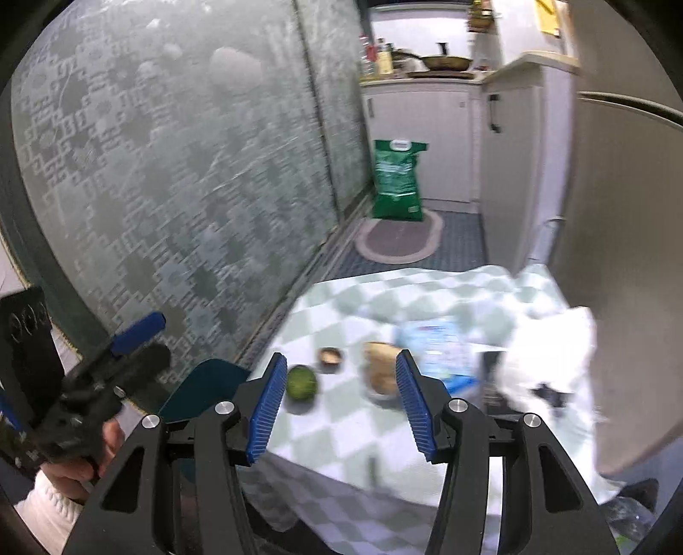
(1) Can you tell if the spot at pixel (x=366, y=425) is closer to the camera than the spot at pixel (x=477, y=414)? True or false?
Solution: false
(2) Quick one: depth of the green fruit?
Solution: around 7.0 inches
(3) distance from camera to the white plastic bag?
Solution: around 5.0 inches
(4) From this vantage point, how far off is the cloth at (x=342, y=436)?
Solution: around 6.3 inches
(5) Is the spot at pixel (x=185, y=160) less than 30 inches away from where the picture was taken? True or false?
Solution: true
